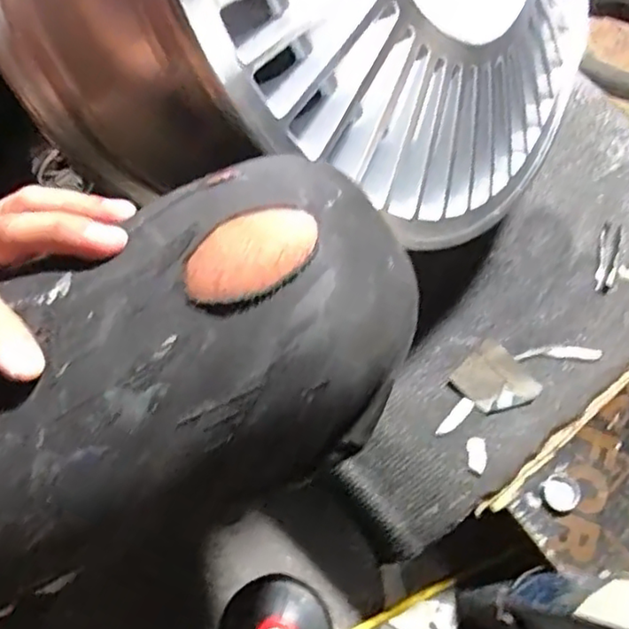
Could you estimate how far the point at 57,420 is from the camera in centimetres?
24.4

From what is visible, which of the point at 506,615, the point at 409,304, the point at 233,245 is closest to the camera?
the point at 233,245

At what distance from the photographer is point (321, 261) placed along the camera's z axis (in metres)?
0.240

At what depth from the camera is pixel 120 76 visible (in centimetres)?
39.3

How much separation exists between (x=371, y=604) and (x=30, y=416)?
56.6 centimetres

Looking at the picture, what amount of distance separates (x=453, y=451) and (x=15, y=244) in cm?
40.7

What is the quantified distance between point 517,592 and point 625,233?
13.98 inches

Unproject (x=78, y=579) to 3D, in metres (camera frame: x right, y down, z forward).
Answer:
(-0.258, 0.290, 0.705)

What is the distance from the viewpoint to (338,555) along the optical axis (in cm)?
71.7

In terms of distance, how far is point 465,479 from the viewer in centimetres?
54.9

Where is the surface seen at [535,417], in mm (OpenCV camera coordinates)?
(196, 91, 572)

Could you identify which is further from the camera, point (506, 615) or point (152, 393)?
point (506, 615)

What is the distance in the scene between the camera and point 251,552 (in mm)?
691

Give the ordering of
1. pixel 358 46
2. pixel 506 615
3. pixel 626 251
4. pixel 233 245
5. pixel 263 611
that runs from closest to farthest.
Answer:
pixel 233 245
pixel 358 46
pixel 263 611
pixel 506 615
pixel 626 251

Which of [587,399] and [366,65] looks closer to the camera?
[366,65]

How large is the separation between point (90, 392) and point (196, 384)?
4.0 cm

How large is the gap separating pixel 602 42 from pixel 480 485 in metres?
0.812

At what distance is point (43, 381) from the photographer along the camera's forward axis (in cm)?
24.4

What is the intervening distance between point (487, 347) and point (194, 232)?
15.17 inches

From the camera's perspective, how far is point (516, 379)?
22.66 inches

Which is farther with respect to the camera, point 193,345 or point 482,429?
point 482,429

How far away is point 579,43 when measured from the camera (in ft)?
1.726

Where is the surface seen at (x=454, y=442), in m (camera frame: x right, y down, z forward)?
(0.122, 0.111, 0.561)
